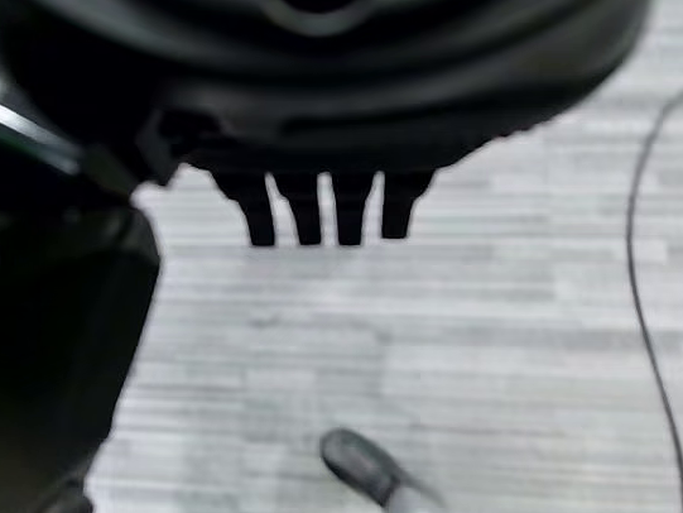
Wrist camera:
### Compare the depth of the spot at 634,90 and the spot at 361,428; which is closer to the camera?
spot at 361,428

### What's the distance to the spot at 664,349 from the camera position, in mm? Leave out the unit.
626

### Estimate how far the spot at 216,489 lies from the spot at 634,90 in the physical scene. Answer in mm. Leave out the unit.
1028

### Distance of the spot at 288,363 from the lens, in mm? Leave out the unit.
607

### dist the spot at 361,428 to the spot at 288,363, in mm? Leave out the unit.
157

